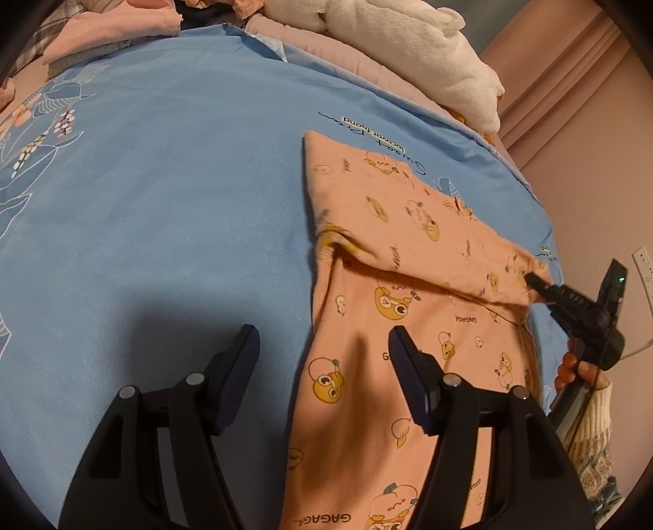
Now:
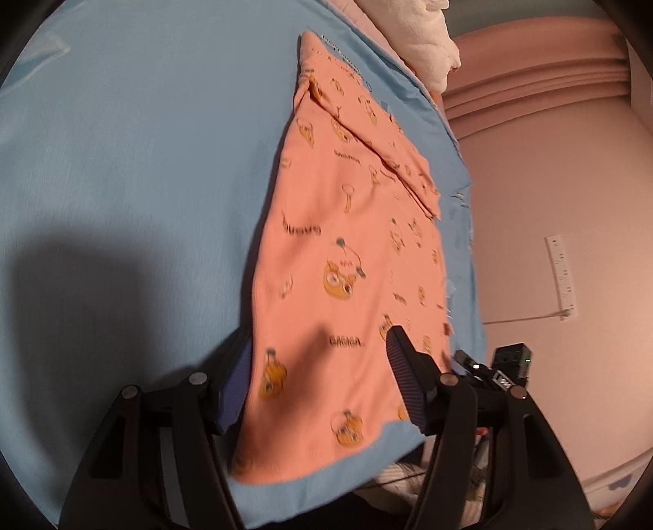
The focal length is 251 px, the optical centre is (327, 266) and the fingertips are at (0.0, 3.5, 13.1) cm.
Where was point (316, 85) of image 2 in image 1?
[344, 238]
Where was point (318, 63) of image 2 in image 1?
[337, 192]
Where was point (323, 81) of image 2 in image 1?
[353, 216]
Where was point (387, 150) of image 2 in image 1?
[463, 277]
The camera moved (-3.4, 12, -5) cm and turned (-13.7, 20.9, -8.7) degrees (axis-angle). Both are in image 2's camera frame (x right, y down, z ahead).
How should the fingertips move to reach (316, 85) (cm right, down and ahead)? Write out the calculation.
Same point in image 1: (344, 238)
Lens distortion: too large to triangulate
Estimated depth ≈ 19.9 cm
Right of the camera ≈ -1.1 cm
Down from the camera ≈ -17.7 cm
Offset = (right, down, depth) - fingertips = (-1.1, -17.7, 19.9) - (0.0, 3.5, 13.1) = (-1.1, -21.2, 6.8) cm
Between the fingers? no
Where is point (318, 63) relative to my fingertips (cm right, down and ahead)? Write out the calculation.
Same point in image 1: (337, 192)
Lens distortion: significant, but it mostly cancels in the depth
Without the rotation = (337, 192) rotated by (13.7, -20.9, 8.7) degrees = (257, 110)
Disparity in x = 257 - 318 = -61 px
Pixels from centre = 257 - 327 = -70 px
Depth = (focal length · move right - pixels from centre · move ahead) / disparity = (251 · (-3.4) - (-70) · (-5)) / (-61) = (-853.4 - 350) / (-61) = -1203.4 / (-61) = 19.7 cm
Right of the camera ≈ -0.9 cm
Down from the camera ≈ -21.1 cm
Offset = (right, down, depth) - fingertips = (-0.9, -21.1, 19.7) - (0.0, 3.5, 13.1) = (-0.9, -24.6, 6.6) cm
Between the fingers? no
